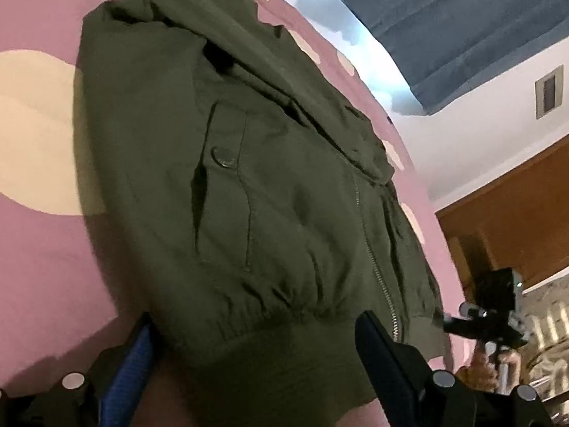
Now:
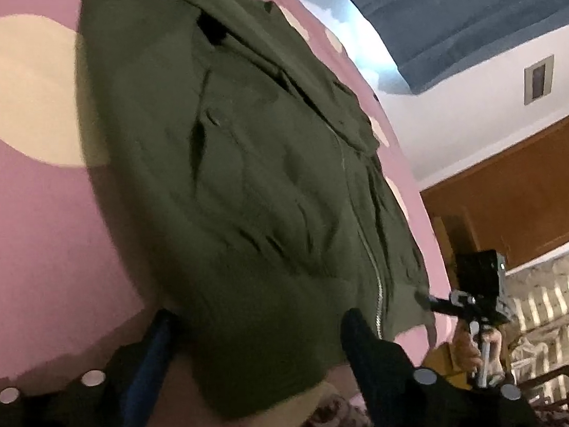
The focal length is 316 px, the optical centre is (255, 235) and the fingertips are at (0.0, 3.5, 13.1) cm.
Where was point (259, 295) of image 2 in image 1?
[263, 349]
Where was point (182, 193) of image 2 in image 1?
[182, 245]
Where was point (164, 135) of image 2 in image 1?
[164, 178]
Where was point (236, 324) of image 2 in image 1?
[239, 374]
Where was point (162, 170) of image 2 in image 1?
[161, 219]
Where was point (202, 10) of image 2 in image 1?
[208, 40]
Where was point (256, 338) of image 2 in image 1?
[260, 394]
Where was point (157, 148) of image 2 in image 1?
[156, 194]
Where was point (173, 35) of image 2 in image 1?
[177, 68]
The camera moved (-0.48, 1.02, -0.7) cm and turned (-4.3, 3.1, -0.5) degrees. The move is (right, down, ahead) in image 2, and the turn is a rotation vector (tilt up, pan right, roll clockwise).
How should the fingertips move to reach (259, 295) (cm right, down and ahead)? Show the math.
Same point in image 1: (263, 349)
Lens distortion: too large to triangulate
Depth ≈ 13.3 cm
Right of the camera = (x - centre x) * depth / focal length = (259 - 255) * 13.3 / 316 = 0.2 cm
Down from the camera = (y - centre y) * depth / focal length = (295 - 235) * 13.3 / 316 = 2.5 cm
From the fingertips = (right, down, depth) - fingertips = (0.2, 2.5, 13.3) - (0.0, 3.5, 13.1) = (0.2, -1.0, 0.2) cm
Between the fingers? yes
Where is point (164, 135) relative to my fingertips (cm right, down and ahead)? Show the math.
Same point in image 1: (164, 178)
Lens distortion: too large to triangulate
Depth ≈ 12.7 cm
Right of the camera ≈ -3.9 cm
Down from the camera ≈ -4.3 cm
From the fingertips = (right, down, depth) - fingertips = (-3.9, -4.3, 12.7) - (0.0, 3.5, 13.1) = (-3.9, -7.8, -0.4) cm
Between the fingers? no
